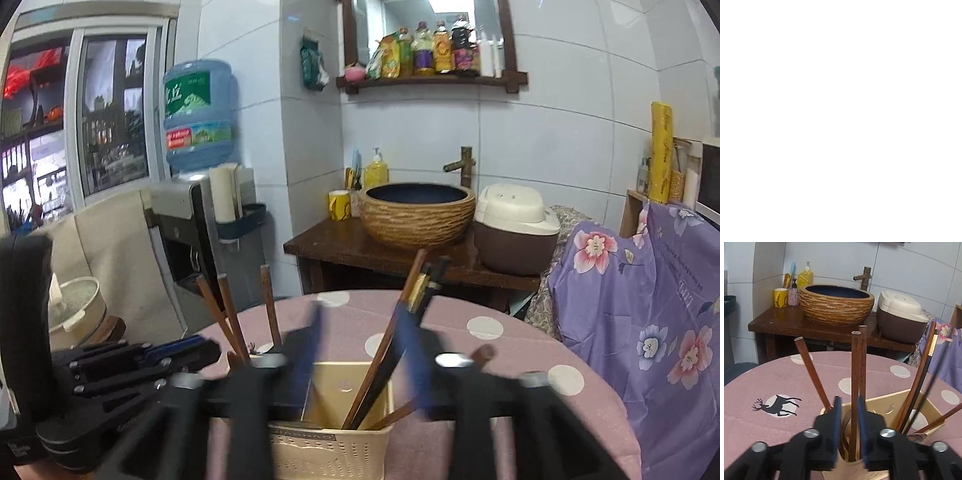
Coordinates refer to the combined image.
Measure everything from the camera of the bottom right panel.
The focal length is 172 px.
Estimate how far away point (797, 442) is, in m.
0.067
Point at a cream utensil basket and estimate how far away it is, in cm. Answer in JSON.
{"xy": [880, 408], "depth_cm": 21.4}
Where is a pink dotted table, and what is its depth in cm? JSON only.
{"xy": [737, 421], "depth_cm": 28.0}
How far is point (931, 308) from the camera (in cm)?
112.2
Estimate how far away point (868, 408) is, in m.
0.202
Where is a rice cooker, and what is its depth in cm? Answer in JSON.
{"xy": [901, 315], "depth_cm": 65.2}
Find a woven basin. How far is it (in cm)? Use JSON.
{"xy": [836, 304], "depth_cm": 68.1}
